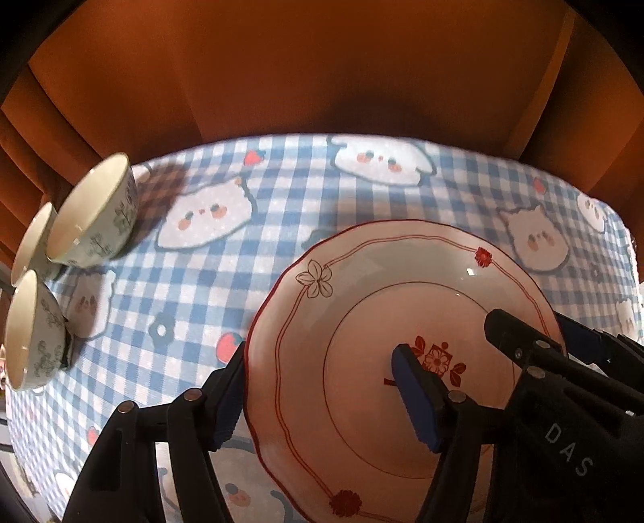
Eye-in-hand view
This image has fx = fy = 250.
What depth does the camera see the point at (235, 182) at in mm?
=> About 219 millimeters.
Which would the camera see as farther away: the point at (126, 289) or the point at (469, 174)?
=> The point at (469, 174).
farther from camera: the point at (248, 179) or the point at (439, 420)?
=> The point at (248, 179).
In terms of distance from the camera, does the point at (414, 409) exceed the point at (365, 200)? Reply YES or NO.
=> NO.
